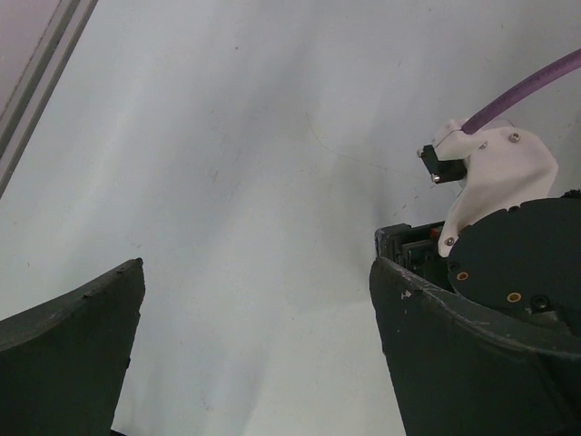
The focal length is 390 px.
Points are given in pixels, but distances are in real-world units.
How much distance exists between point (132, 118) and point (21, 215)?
0.13 metres

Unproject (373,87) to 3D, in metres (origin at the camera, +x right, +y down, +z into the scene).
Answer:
(0.080, -0.127, 0.388)

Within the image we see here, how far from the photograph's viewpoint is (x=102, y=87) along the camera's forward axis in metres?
0.35

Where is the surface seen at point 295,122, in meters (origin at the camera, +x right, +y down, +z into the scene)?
(0.004, -0.091, 0.374)

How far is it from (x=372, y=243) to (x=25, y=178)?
32.4 centimetres

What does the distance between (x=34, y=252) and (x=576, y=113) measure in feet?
1.76

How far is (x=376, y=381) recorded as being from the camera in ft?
1.16

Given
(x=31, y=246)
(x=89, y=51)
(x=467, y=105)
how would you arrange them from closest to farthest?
(x=31, y=246) → (x=89, y=51) → (x=467, y=105)

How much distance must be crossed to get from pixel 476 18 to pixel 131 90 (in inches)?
13.90

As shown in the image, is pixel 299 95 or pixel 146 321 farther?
pixel 299 95

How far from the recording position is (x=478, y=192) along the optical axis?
0.22 metres

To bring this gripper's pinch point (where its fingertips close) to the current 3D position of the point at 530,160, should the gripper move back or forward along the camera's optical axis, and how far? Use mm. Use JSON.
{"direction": "forward", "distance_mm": 70}

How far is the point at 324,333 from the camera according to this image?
0.35m

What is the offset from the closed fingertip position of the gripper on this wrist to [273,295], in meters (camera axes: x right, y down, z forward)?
(-0.002, 0.050, 0.202)

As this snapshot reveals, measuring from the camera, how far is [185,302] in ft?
1.12

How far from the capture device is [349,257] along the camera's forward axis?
1.195 ft

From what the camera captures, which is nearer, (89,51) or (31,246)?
(31,246)

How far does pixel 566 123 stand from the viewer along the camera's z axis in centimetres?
40.9

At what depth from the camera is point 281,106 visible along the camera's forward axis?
37.4 centimetres

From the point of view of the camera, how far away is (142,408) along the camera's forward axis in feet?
1.07

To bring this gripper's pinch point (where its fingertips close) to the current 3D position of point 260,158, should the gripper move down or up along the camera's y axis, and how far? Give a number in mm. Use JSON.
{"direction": "up", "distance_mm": 75}

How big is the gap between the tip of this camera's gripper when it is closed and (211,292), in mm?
209

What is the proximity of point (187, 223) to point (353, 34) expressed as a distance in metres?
0.25

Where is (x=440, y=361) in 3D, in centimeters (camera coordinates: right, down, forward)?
(3.5, 3.4, 9.4)

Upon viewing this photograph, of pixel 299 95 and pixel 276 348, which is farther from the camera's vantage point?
pixel 299 95

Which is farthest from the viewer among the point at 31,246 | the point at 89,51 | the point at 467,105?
the point at 467,105

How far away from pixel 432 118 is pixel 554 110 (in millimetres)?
126
